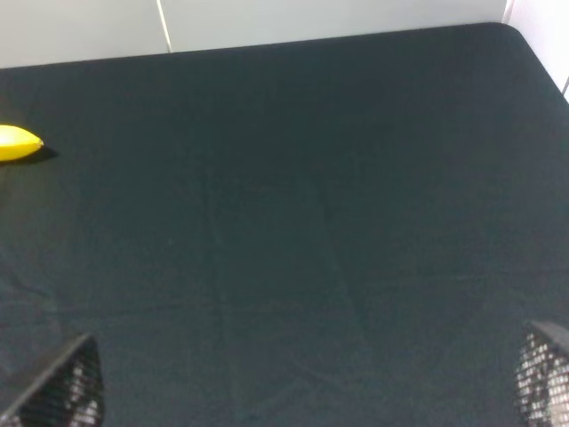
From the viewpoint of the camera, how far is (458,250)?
0.445 m

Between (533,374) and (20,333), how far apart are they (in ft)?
1.321

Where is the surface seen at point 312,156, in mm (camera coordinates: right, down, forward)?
(26, -57, 530)

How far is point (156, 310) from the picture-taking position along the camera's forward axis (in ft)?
1.387

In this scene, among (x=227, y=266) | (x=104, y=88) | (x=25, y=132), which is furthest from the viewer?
(x=104, y=88)

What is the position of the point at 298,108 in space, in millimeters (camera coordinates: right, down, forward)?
(13, -113, 581)

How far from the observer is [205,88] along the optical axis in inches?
24.20

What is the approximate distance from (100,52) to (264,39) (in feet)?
0.656

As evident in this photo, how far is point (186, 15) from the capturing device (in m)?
0.640

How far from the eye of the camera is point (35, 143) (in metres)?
0.540

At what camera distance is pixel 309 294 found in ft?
1.396

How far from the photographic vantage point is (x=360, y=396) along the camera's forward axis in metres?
0.372

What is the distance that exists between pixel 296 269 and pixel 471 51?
36.9cm

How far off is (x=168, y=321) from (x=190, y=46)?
0.386m

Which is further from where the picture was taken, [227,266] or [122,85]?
[122,85]

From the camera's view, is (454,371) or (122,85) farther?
(122,85)

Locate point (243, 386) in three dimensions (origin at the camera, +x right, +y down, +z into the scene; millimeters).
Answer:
(-30, 120, 380)

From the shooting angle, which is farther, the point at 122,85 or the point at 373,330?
the point at 122,85

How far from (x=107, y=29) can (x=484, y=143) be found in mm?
447

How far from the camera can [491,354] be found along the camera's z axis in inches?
15.15

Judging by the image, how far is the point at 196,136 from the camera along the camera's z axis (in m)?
0.560

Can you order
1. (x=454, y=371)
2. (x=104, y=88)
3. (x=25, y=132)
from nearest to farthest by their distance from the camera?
(x=454, y=371) < (x=25, y=132) < (x=104, y=88)

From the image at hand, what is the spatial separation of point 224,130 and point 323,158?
0.367 feet
